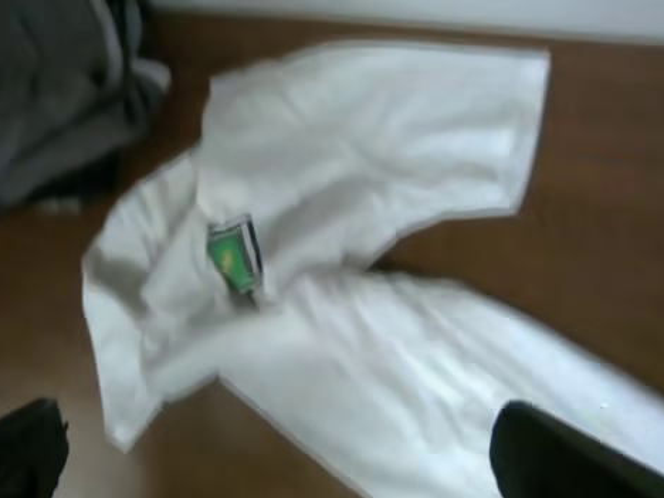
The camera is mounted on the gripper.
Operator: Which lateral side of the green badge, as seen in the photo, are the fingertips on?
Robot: right
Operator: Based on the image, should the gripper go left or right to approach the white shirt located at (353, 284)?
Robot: right
